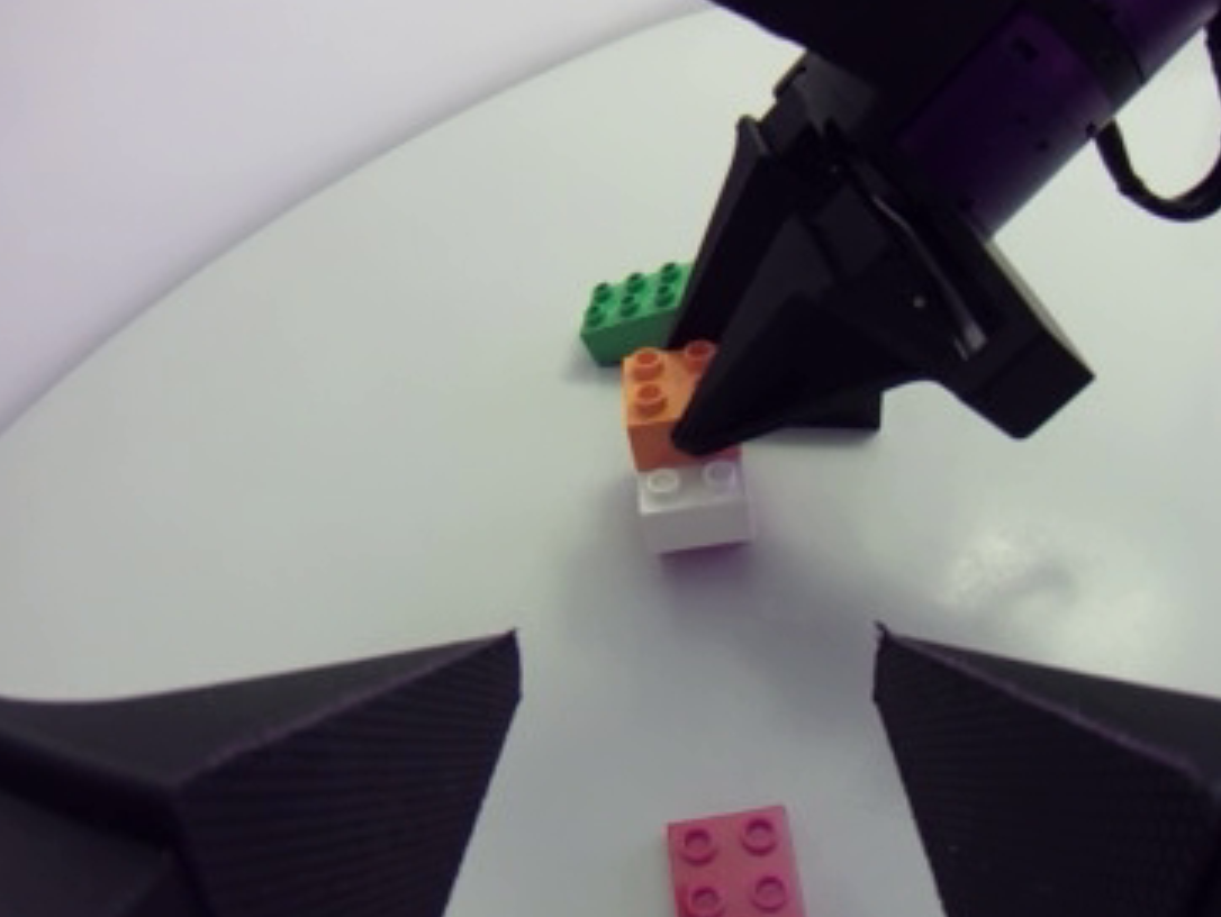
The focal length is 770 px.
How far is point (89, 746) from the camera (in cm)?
4.6
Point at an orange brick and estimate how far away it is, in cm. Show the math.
Location: (656, 372)
Opposite edges: (666, 350), (675, 465)
Size in pixels = √((675 - 666)² + (465 - 350)²) = 115 px
True size ≈ 3.5 cm
Depth = focal length × true size / size in pixels = 770 × 3.5 / 115 = 23.4 cm
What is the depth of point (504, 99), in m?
0.58
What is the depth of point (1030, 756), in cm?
7.5
